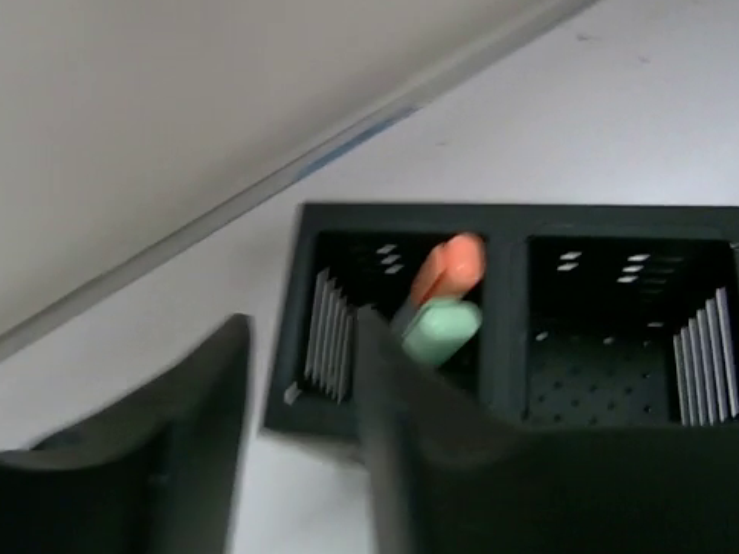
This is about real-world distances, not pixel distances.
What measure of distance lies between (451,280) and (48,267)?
0.32 meters

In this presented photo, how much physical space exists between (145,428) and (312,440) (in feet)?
0.55

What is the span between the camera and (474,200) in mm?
409

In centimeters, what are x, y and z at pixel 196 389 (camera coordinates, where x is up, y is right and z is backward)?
(-1.8, -2.7, -9.4)

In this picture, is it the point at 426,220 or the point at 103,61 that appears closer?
the point at 426,220

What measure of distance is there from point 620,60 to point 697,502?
1.500ft

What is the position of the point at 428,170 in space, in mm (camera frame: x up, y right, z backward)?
(75, 41, -424)

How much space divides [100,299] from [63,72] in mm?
190

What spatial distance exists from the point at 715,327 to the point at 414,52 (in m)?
0.28

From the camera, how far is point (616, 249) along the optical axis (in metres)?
0.25

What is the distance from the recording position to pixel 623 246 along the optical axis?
25.1 cm

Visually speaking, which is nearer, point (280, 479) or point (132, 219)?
point (280, 479)

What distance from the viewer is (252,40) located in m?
0.35

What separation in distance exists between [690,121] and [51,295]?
0.47 metres

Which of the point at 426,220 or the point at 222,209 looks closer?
the point at 426,220

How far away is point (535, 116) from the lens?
42.4 cm

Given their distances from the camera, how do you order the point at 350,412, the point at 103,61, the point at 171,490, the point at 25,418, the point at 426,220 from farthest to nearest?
1. the point at 25,418
2. the point at 103,61
3. the point at 426,220
4. the point at 350,412
5. the point at 171,490

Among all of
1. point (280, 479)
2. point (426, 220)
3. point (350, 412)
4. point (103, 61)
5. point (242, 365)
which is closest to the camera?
point (242, 365)

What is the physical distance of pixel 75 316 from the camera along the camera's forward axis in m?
0.44

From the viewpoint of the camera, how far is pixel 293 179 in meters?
0.45

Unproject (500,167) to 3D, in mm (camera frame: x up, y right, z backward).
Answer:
(75, 88, -415)

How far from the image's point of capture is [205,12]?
32.0cm

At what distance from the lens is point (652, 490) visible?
0.03 meters
